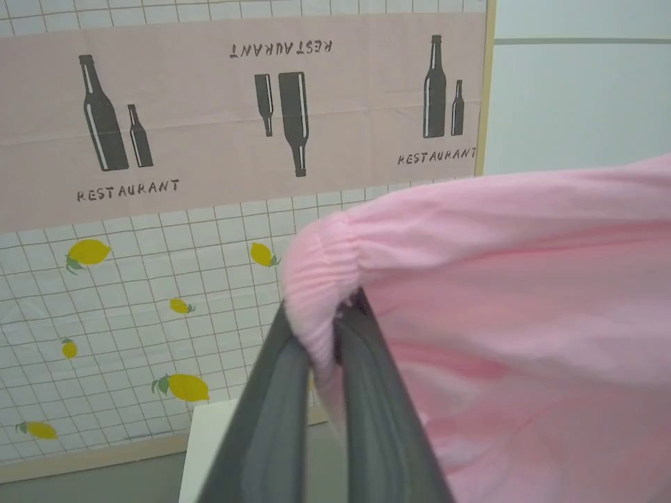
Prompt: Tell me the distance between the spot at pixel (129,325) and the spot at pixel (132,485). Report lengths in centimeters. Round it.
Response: 39 cm

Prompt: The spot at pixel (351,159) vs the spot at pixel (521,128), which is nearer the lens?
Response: the spot at pixel (351,159)

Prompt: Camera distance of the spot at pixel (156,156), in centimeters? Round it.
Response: 53 cm

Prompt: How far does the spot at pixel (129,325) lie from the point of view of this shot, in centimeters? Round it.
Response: 62 cm

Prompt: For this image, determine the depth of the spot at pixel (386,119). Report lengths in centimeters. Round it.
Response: 60 cm

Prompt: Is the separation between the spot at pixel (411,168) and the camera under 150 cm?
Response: yes

